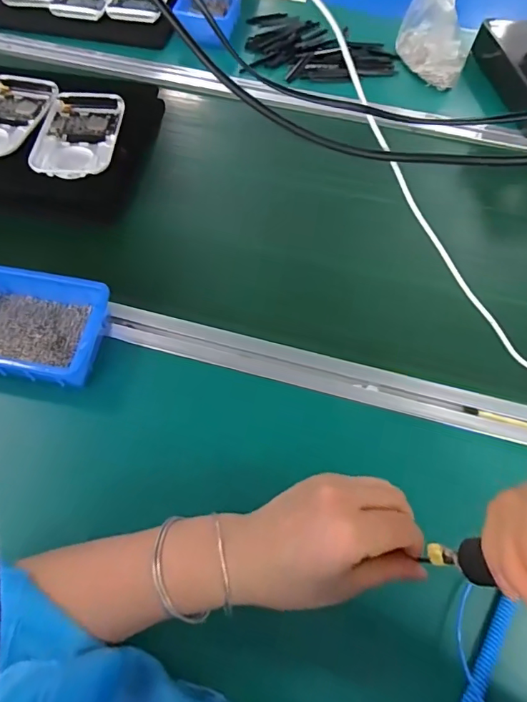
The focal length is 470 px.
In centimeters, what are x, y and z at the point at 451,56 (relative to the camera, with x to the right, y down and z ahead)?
(29.9, -46.7, 68.3)

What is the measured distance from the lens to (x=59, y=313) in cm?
48.3

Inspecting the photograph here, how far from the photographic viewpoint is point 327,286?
2.373ft

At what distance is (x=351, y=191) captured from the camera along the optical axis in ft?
2.248

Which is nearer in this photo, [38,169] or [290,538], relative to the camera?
[290,538]

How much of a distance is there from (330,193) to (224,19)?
1.234 ft

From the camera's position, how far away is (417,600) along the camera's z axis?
41.2cm

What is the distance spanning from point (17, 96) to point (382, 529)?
66.7 centimetres

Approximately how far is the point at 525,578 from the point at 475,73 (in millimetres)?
798

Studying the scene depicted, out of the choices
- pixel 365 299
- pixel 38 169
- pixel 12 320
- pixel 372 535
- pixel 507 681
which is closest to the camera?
pixel 372 535

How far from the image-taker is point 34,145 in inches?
21.33

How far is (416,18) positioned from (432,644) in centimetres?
82.1

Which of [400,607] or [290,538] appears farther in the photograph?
[400,607]

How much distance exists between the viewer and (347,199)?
0.688m

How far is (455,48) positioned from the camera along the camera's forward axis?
677 millimetres

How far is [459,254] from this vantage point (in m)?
0.714

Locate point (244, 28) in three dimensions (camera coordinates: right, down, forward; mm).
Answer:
(-33, -576, 755)

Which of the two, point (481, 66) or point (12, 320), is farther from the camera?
point (481, 66)

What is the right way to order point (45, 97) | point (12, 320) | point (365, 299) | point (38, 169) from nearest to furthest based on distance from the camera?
point (12, 320), point (38, 169), point (45, 97), point (365, 299)

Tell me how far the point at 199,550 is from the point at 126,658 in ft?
0.241

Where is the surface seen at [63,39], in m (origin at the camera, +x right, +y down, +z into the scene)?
(-0.334, -0.522, 0.706)

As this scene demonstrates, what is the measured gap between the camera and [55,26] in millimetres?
715

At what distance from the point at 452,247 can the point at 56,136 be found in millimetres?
585
